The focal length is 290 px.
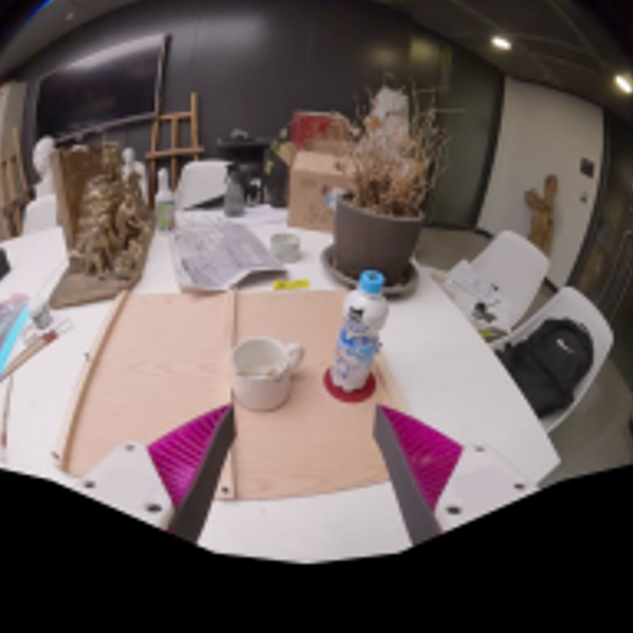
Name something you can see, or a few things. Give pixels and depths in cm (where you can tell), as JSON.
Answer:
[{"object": "white table", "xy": [433, 357], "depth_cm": 56.5}, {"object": "white cup", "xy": [265, 367], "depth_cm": 47.5}, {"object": "water bottle", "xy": [357, 337]}, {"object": "dark bag", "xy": [552, 361]}]

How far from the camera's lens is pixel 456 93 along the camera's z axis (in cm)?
236.9

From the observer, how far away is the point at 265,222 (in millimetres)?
1020

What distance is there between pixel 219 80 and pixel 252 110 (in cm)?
43.4

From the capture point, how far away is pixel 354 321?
14.96 inches

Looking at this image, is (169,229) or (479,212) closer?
(169,229)

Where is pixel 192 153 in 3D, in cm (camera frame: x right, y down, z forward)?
(-105.7, -138.9, 201.3)

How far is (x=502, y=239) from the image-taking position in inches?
50.29

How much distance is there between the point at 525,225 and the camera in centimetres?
293.4

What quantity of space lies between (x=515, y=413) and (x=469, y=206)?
395.3 centimetres

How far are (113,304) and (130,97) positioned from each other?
7.433ft

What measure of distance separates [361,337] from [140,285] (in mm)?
581

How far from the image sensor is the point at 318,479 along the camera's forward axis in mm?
347

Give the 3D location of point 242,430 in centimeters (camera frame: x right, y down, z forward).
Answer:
(-10.8, 17.0, 39.4)

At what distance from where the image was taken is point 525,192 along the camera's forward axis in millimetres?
2688

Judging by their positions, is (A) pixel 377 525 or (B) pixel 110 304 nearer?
(A) pixel 377 525

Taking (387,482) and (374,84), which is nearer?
(387,482)

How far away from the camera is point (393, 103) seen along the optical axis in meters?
1.784
